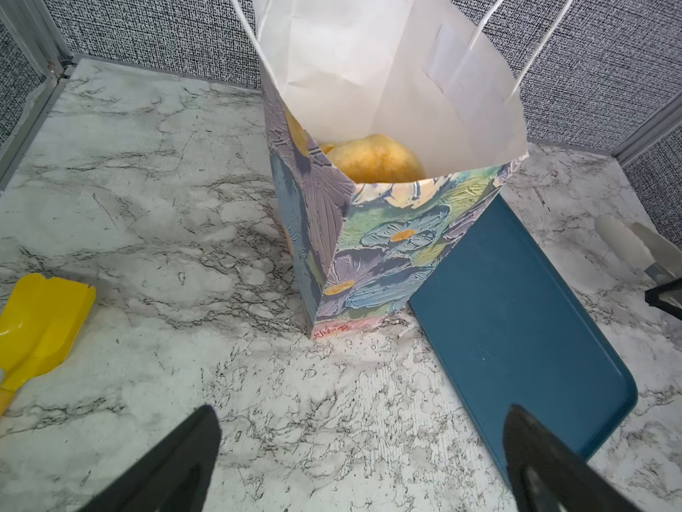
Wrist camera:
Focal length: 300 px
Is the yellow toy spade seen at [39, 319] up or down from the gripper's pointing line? down
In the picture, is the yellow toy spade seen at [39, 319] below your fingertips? no
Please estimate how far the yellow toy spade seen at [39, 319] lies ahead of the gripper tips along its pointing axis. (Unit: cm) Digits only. 17.5
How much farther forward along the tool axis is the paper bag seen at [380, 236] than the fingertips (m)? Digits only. 0.104
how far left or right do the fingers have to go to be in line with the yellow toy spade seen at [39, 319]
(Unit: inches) left: 12.2
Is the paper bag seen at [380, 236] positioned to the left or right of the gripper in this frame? right
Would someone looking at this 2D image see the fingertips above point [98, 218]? no
